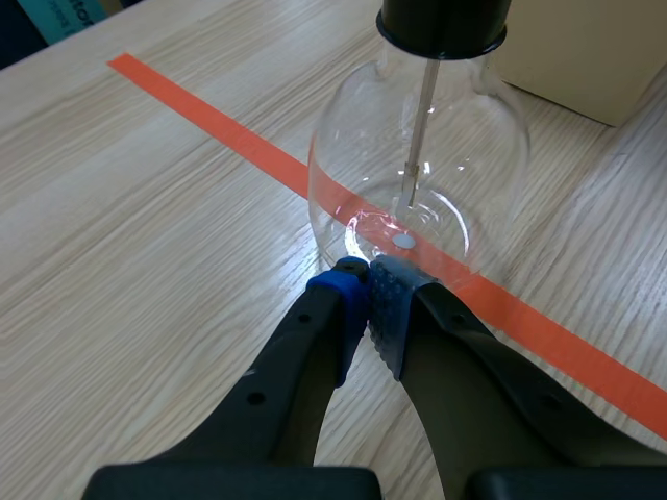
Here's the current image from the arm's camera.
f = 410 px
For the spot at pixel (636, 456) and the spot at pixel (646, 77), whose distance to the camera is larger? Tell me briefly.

The spot at pixel (646, 77) is further away.

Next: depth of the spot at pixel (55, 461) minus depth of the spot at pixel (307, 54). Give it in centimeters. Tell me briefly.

Something like -14.5 cm.

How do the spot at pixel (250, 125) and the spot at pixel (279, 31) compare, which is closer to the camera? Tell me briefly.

The spot at pixel (250, 125) is closer.

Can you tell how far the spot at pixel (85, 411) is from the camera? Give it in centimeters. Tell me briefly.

I'd say 17.8 cm.

